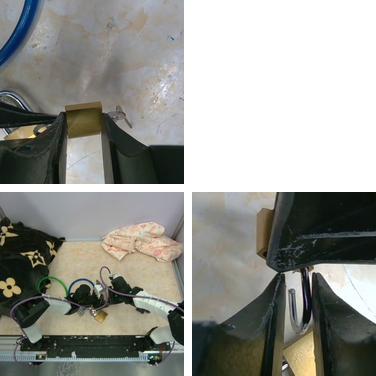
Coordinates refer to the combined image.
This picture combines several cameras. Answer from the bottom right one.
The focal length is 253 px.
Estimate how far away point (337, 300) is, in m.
0.106
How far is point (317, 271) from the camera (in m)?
0.201
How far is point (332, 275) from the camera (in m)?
0.204
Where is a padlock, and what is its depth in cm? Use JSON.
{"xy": [264, 232], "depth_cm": 14.4}
